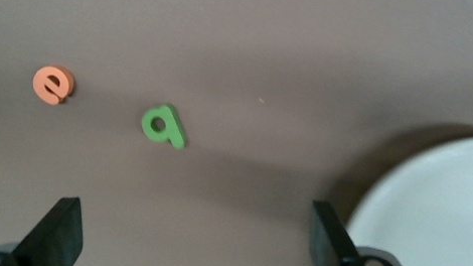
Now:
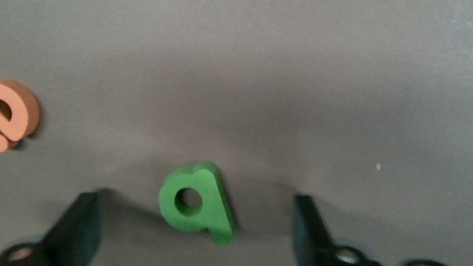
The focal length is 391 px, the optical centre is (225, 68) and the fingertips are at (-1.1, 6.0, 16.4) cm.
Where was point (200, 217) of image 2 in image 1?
[165, 133]
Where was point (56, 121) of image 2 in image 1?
[83, 86]
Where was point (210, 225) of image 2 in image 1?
[171, 137]
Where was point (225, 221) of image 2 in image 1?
[179, 135]
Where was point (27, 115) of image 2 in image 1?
[68, 84]
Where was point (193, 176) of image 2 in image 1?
[160, 111]
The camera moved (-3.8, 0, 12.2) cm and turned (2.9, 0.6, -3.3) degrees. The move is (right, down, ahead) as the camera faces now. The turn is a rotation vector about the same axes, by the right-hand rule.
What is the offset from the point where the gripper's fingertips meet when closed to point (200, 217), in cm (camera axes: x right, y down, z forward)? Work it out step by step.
In image 1: (165, 133)
Lens distortion: small
With the camera's turn undone = (165, 133) rotated by (-2.9, -0.6, 3.3) degrees = (156, 150)
Shift in y = 150 - 217 = -67 px
Pixels from centre = 150 - 68 = 82 px
Depth = (focal length * move down - pixels from centre * move ahead) / shift = (391 * 0 - 82 * 12.2) / (-67) = (0 - 1000.4) / (-67) = -1000.4 / (-67) = 14.9 cm
Right of the camera = (x - centre x) * depth / focal length = (200 - 225) * 14.9 / 391 = -1.0 cm
Down from the camera = (y - centre y) * depth / focal length = (217 - 68) * 14.9 / 391 = 5.7 cm
From the fingertips = (right, down, depth) - fingertips = (-1.0, 5.7, 14.9) - (-1.1, 6.0, 16.4) = (0.1, -0.3, -1.5) cm
Would the fingertips close on that exact spot? yes
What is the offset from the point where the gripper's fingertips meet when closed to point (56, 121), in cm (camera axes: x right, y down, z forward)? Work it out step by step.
In image 1: (83, 86)
Lens distortion: small
With the camera's turn undone = (83, 86) rotated by (-2.9, -0.6, 3.3) degrees = (77, 98)
Shift in y = 98 - 121 = -23 px
Pixels from centre = 98 - 68 = 30 px
Depth = (focal length * move down - pixels from centre * move ahead) / shift = (391 * 0 - 30 * 12.2) / (-23) = (0 - 366) / (-23) = -366 / (-23) = 15.9 cm
Right of the camera = (x - centre x) * depth / focal length = (56 - 225) * 15.9 / 391 = -6.9 cm
Down from the camera = (y - centre y) * depth / focal length = (121 - 68) * 15.9 / 391 = 2.2 cm
From the fingertips = (right, down, depth) - fingertips = (-6.9, 2.2, 15.9) - (-1.1, 6.0, 16.4) = (-5.8, -3.8, -0.5) cm
Would the fingertips close on that exact spot? no
